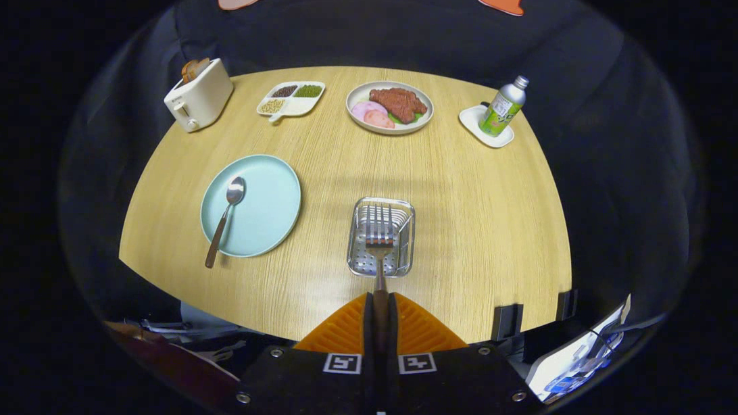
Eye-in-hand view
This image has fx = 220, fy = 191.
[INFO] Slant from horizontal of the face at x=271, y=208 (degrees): 3
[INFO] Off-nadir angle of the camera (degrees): 22
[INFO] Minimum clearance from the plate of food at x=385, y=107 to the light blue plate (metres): 0.179
